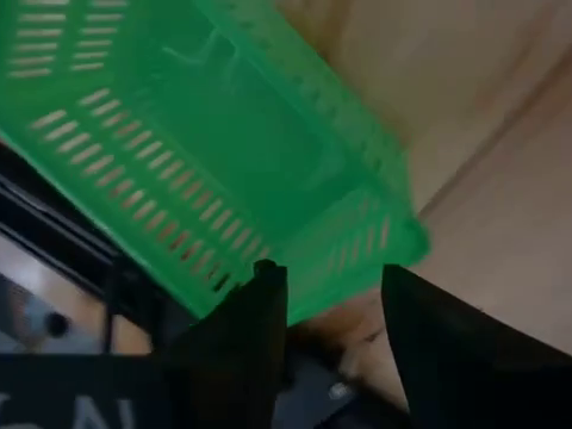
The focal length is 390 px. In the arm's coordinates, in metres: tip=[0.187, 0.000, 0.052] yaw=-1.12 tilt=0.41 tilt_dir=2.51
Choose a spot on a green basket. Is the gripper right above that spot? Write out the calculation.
Green basket: at (167, 101)
Going straight down, the gripper lands at: (387, 189)
Offset right in the image ≈ -0.100 m
Offset up in the image ≈ 0.030 m
Image right, in the arm's axes = (cos(yaw), sin(yaw)) = (cos(-1.12), sin(-1.12)) = (0.436, -0.900)
Image up, in the arm's axes = (-sin(yaw), cos(yaw)) = (0.900, 0.436)
Move = offset right · image right + offset up · image up = -0.100 · (0.436, -0.900) + 0.030 · (0.900, 0.436) = (-0.017, 0.103) m
Target = tip + move = (0.187, 0.000) + (-0.017, 0.103) = (0.170, 0.103) m
Distance to move = √((-0.017)² + 0.103²) = 0.104 m
Lined up (within 0.02 m)? 0.104 ≥ 0.02, so no
